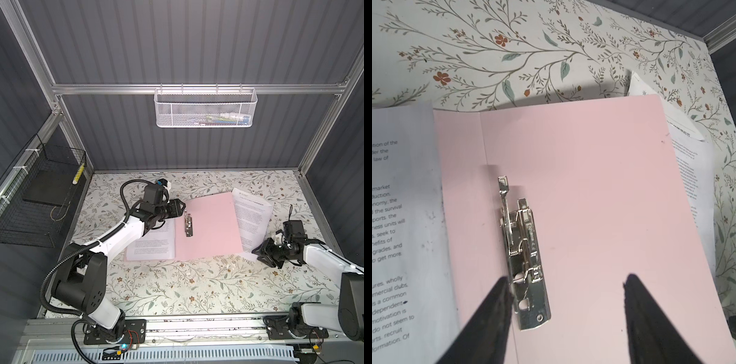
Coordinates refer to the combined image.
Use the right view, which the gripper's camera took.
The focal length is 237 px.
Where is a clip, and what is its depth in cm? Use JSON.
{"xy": [522, 252], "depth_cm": 22.4}
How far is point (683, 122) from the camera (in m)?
0.460
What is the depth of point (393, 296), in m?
0.175
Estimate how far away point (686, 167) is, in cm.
42.5
